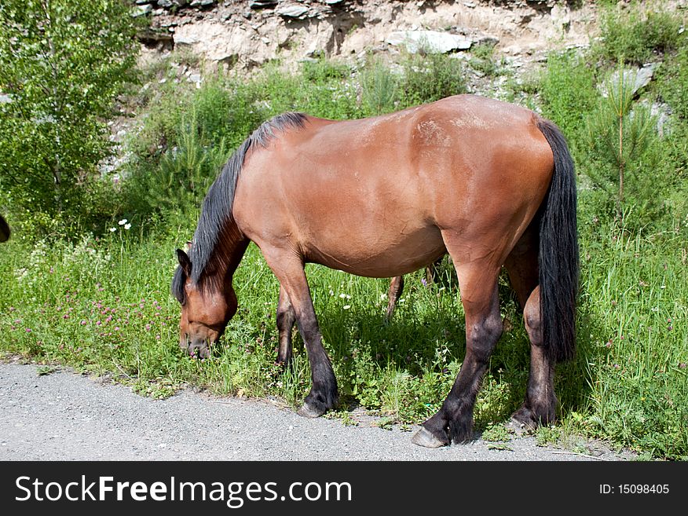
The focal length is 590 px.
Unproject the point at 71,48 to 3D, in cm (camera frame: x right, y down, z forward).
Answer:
(-361, -278, 788)

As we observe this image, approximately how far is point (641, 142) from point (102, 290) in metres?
6.03

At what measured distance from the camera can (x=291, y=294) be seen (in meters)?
4.47

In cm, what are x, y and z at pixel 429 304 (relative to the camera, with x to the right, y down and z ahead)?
(85, 46, 590)

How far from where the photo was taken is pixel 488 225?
3.51 metres

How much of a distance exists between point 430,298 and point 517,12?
32.0 feet

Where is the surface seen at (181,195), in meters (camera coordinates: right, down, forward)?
(-2.53, -0.96, 9.24)

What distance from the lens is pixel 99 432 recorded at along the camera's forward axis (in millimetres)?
4020

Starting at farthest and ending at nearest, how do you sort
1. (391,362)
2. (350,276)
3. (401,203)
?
(350,276)
(391,362)
(401,203)

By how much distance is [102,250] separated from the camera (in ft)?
25.6

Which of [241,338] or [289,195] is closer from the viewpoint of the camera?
[289,195]

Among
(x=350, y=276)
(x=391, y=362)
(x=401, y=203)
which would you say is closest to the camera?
(x=401, y=203)

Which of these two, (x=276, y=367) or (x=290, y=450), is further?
(x=276, y=367)

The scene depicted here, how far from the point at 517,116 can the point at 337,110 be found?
7.74 m

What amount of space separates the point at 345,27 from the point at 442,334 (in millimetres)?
10915

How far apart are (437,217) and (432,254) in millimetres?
365

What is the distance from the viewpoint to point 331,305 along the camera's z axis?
599 centimetres

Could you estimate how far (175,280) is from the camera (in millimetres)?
4980

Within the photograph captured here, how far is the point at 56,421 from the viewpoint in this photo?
4.23 metres

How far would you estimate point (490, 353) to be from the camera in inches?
148

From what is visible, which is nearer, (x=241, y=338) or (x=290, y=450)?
(x=290, y=450)

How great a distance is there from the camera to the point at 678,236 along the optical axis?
21.0 feet

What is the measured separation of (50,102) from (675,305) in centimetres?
783
